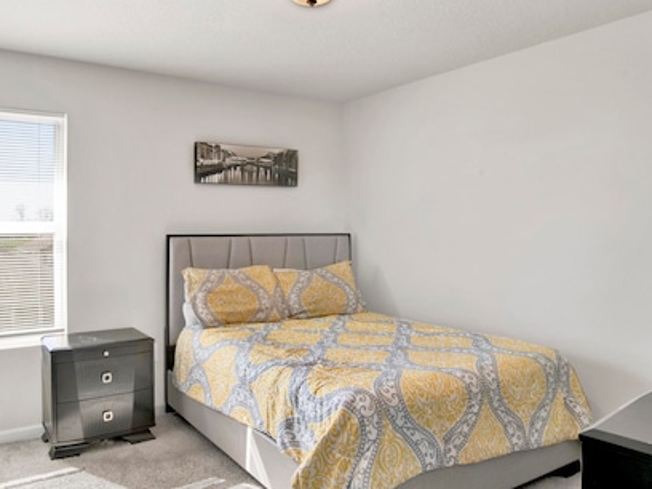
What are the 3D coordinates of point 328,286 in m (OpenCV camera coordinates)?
(0.01, 0.31, 4.08)

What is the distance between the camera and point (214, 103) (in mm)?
4118

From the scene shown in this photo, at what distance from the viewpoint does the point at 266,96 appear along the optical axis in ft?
14.4

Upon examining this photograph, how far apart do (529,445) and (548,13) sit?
7.11 feet

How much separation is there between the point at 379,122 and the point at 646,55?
1.98m

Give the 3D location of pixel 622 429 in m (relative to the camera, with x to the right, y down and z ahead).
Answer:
(0.58, 0.36, 1.13)

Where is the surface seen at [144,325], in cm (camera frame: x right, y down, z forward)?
(-129, 57, 380)

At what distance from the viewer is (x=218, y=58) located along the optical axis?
3.49m

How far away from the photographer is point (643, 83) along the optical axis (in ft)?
9.69

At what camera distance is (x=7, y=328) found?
11.0 feet

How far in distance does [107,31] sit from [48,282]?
1656mm

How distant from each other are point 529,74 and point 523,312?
1.47 m

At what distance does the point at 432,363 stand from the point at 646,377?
118cm

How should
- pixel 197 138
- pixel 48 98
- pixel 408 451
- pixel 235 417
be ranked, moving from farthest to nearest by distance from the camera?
pixel 197 138
pixel 48 98
pixel 235 417
pixel 408 451

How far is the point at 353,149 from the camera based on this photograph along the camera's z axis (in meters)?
4.78

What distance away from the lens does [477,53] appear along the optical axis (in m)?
3.53

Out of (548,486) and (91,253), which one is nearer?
(548,486)

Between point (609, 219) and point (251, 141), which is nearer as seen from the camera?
point (609, 219)

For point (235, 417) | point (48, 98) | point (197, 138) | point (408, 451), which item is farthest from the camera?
point (197, 138)

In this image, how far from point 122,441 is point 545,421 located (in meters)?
2.39

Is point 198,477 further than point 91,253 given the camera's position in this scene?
No

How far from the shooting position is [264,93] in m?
4.39

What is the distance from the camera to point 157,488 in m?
2.74
